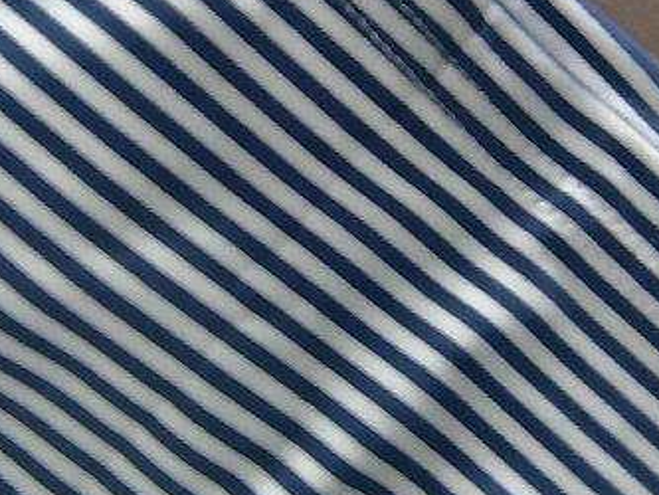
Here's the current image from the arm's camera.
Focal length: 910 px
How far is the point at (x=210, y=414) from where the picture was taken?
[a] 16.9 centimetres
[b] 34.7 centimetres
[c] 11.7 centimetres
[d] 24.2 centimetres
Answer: a
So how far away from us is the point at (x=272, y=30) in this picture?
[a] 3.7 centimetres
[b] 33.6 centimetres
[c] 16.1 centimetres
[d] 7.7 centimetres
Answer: c
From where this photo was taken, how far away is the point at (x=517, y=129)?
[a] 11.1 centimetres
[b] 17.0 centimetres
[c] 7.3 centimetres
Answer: b
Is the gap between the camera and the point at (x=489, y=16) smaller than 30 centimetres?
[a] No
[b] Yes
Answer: b
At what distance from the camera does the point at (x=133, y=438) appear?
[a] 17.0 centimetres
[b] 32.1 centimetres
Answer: a
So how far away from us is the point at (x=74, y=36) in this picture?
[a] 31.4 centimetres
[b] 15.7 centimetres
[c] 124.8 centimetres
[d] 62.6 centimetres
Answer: b
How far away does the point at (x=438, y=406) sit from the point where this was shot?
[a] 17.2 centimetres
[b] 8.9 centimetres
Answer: a
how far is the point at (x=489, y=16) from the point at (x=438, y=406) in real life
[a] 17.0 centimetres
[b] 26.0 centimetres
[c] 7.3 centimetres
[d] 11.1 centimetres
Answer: c
